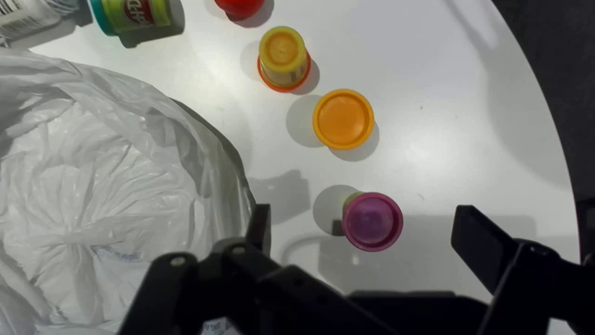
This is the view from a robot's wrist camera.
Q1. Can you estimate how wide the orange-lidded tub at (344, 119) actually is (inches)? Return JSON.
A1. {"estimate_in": 2.0}

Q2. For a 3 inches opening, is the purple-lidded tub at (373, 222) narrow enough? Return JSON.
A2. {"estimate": true}

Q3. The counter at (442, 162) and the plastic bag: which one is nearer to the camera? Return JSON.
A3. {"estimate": "plastic bag"}

